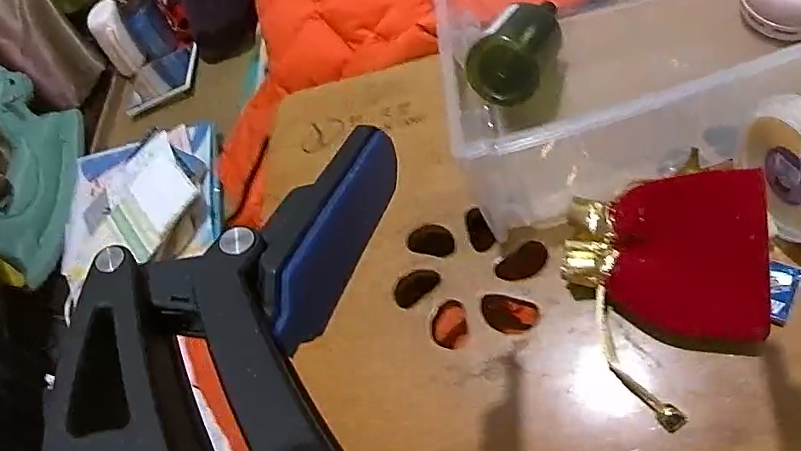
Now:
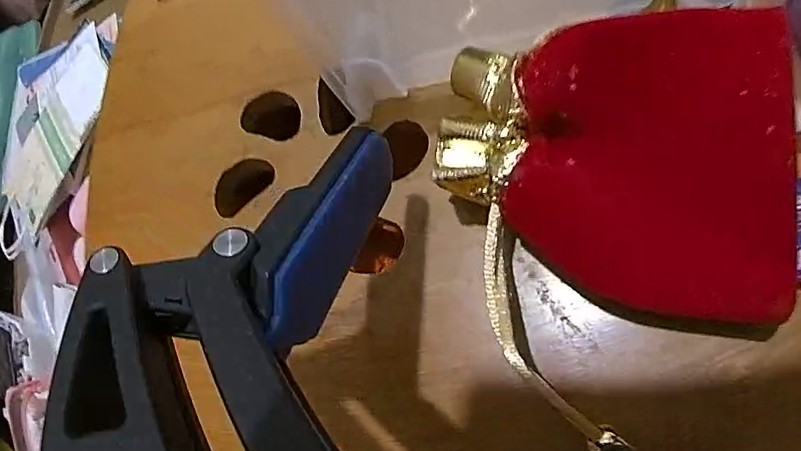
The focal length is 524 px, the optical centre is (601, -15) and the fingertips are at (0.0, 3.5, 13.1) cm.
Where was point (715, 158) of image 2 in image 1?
[723, 254]
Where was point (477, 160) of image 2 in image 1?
[589, 262]
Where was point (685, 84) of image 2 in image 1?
[705, 214]
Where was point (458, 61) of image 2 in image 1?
[571, 206]
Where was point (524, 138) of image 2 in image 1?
[615, 249]
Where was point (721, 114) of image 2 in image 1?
[726, 229]
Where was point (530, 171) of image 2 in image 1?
[621, 267]
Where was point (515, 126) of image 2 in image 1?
[610, 242]
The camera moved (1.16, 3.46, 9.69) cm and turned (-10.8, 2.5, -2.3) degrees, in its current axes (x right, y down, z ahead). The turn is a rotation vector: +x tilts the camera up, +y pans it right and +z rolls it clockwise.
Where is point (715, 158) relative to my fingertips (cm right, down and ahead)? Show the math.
Same point in image 1: (723, 254)
Lens distortion: too large to triangulate
Depth ≈ 11.1 cm
Right of the camera ≈ 2.6 cm
Down from the camera ≈ 3.9 cm
Offset = (right, down, depth) - fingertips = (2.6, 3.9, 11.1) - (0.0, 3.5, 13.1) = (2.6, 0.4, -2.0) cm
Is that point where the fingertips would close? maybe
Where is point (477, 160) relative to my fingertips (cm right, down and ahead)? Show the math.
Same point in image 1: (589, 262)
Lens distortion: significant, but it mostly cancels in the depth
Without the rotation = (589, 262) rotated by (10.8, -2.5, 2.3) degrees = (559, 145)
Shift in x = 559 - 477 = 82 px
Pixels from centre = 559 - 601 = -42 px
Depth = (focal length · move right - pixels from centre · move ahead) / shift = (524 · 1.16 - (-42) · 9.69) / 82 = (607.84 - (-406.98)) / 82 = 1014.82 / 82 = 12.4 cm
Right of the camera ≈ -3.1 cm
Down from the camera ≈ 4.4 cm
Offset = (right, down, depth) - fingertips = (-3.1, 4.4, 12.4) - (0.0, 3.5, 13.1) = (-3.1, 0.9, -0.7) cm
Is that point where the fingertips would close? maybe
